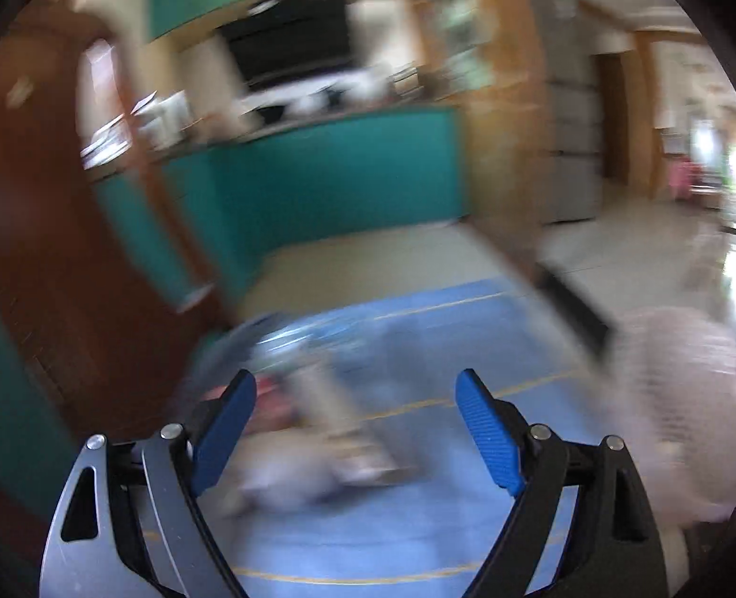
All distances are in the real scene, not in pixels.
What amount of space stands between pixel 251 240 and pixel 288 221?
0.905 feet

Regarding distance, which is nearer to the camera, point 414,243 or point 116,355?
point 116,355

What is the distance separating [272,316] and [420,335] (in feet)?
0.712

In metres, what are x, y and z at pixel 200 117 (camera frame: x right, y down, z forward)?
(-1.268, -1.395, 1.632)

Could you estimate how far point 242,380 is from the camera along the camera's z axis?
0.096 meters

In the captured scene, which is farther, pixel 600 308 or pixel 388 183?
pixel 388 183

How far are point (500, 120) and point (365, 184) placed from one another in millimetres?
865

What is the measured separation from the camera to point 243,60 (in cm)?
133.7

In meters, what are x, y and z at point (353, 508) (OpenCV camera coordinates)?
(-0.009, 0.160, 0.180)

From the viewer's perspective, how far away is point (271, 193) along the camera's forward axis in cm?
157.9

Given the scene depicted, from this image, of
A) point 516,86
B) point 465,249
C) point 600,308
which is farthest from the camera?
point 465,249

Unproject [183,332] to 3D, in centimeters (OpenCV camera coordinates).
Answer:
(-19.9, 3.7, 26.9)

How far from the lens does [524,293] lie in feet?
3.565

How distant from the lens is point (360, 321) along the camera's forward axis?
0.382 m

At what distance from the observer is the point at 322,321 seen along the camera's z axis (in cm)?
39.9

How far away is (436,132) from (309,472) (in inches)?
69.34

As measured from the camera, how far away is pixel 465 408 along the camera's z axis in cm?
10.1

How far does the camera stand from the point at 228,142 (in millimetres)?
1261

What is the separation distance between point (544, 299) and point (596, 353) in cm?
34.3

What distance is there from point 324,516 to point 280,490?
4.7 centimetres

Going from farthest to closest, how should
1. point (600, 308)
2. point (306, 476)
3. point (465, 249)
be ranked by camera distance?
1. point (465, 249)
2. point (600, 308)
3. point (306, 476)

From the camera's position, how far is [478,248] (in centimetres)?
149.4
